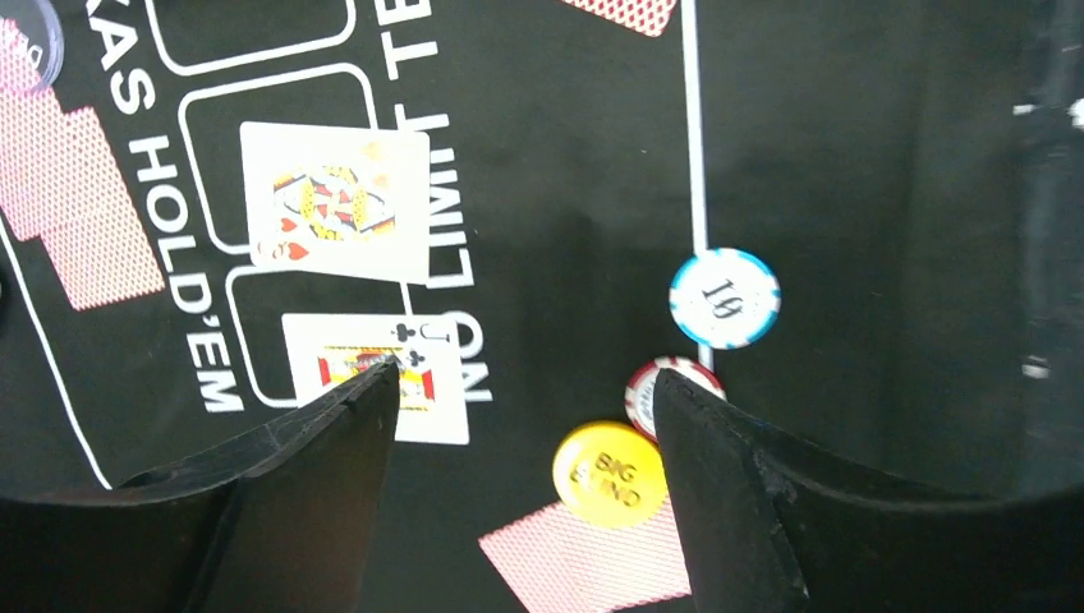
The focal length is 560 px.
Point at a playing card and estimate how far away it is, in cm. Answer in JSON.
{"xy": [336, 179], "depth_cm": 23.6}
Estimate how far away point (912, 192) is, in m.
0.194
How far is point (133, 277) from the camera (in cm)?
27.3
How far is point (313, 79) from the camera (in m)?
0.226
